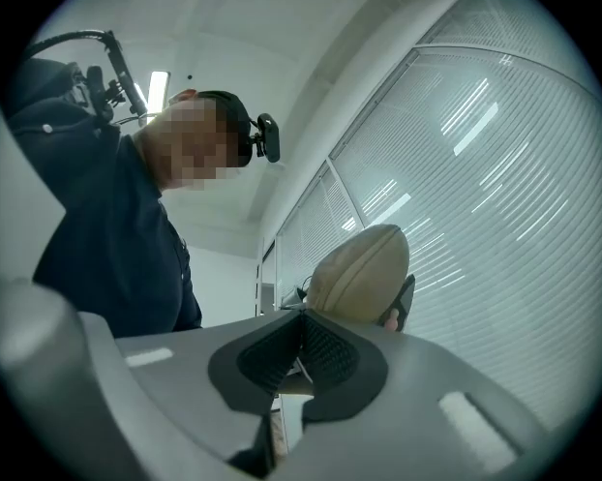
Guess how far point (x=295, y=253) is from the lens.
Looks like 124.2 cm.
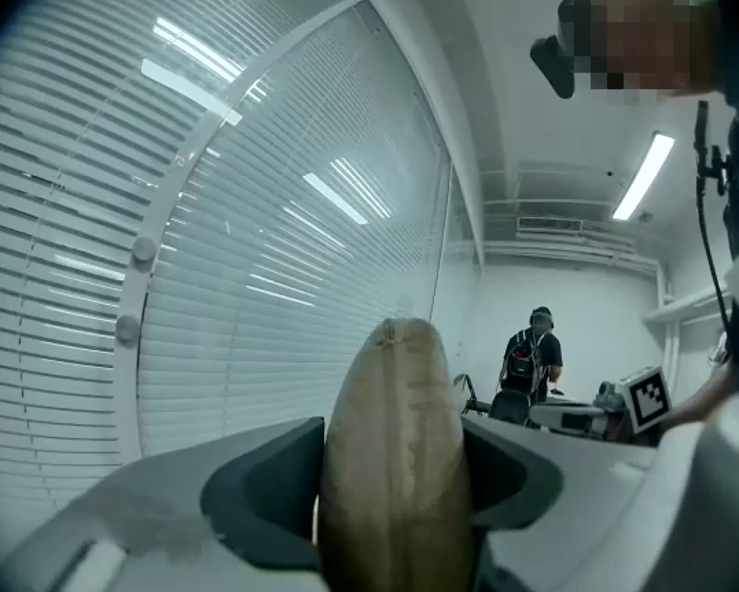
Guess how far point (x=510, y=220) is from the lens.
Looks like 259.7 cm.
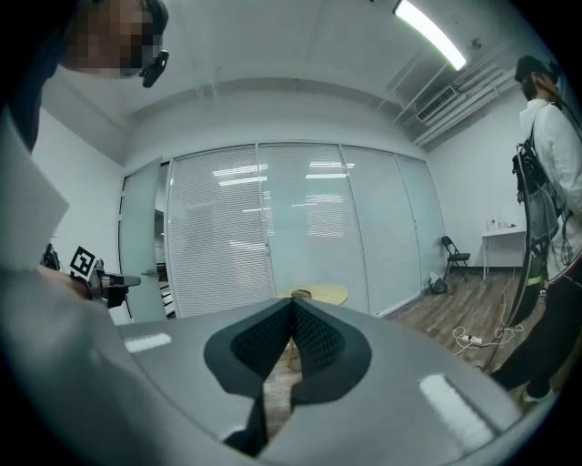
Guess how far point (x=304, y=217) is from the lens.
Looks like 144.7 cm.
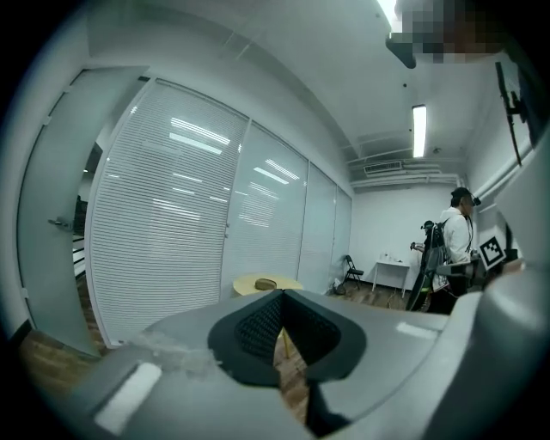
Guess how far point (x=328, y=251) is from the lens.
Looks like 241.0 cm.
